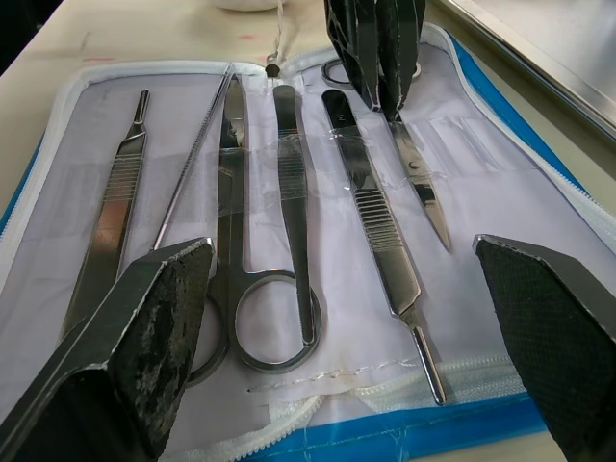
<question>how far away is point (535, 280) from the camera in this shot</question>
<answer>7.3 centimeters.</answer>
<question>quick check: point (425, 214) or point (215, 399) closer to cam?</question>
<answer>Point (215, 399).</answer>
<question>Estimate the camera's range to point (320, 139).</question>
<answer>13.9 centimeters.</answer>
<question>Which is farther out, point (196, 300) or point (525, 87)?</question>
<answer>Point (525, 87).</answer>
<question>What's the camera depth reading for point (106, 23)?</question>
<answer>22.2 centimeters.</answer>
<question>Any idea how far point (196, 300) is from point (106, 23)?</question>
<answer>21.5 centimeters.</answer>
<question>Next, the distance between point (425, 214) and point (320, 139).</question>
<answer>4.9 centimeters.</answer>
